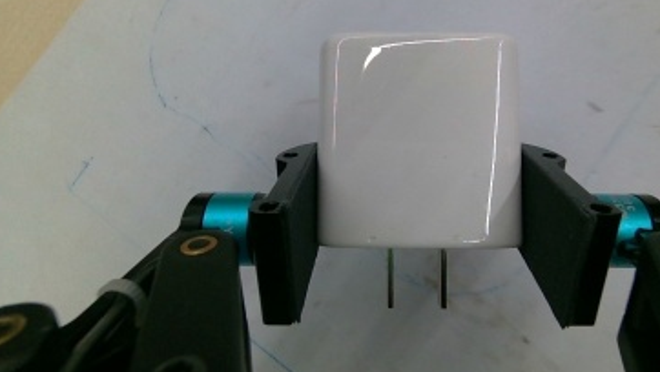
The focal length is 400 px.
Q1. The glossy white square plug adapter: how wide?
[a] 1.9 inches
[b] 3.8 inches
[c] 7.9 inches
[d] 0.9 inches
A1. a

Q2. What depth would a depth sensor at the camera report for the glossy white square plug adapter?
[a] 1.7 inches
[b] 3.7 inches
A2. b

